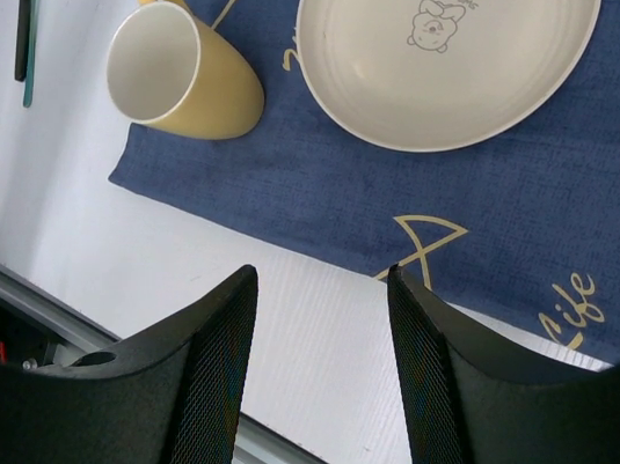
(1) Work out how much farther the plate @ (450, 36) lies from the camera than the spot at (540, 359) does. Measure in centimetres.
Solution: 23.2 cm
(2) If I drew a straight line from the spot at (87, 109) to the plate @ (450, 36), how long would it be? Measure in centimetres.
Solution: 35.8 cm
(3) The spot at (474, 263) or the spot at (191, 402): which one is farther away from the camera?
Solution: The spot at (474, 263)
